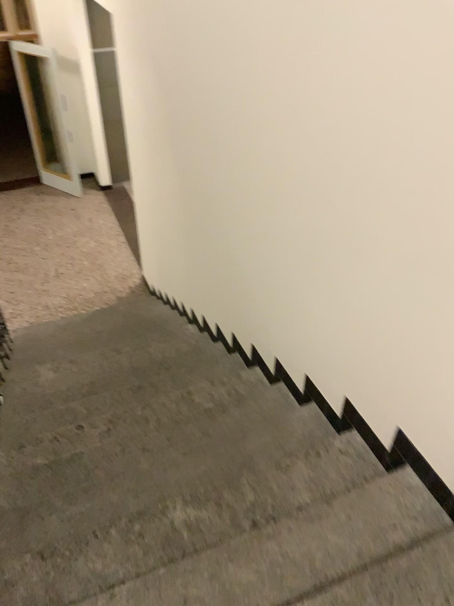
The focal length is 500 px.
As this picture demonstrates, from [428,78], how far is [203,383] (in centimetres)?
215

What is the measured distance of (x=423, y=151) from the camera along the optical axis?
4.64 feet

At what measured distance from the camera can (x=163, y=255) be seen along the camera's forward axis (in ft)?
15.3

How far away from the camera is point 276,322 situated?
265cm

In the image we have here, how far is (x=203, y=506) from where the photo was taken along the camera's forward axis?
1.89m

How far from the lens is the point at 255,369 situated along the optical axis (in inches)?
119

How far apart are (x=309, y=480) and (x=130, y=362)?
6.56 feet

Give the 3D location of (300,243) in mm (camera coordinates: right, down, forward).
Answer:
(327, -232, 2219)

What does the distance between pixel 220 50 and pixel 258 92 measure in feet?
1.41

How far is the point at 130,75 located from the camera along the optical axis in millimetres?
4227

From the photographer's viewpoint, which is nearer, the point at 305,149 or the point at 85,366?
the point at 305,149

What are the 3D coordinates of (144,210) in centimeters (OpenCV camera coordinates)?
(-81, -85, 498)

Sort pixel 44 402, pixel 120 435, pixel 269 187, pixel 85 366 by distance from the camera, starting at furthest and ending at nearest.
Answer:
pixel 85 366
pixel 44 402
pixel 120 435
pixel 269 187

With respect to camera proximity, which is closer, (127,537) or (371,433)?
(127,537)

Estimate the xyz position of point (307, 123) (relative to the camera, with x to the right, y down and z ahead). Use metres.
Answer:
(0.31, -0.66, 1.93)

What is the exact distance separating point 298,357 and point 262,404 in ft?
1.11

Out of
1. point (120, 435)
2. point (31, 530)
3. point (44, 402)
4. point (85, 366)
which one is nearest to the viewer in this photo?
point (31, 530)

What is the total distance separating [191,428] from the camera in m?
2.51

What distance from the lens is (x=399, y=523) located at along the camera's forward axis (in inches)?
65.4

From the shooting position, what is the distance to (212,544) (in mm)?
1682

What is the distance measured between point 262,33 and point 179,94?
3.94 feet

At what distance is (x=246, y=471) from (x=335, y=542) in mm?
521

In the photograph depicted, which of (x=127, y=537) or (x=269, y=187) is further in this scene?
(x=269, y=187)
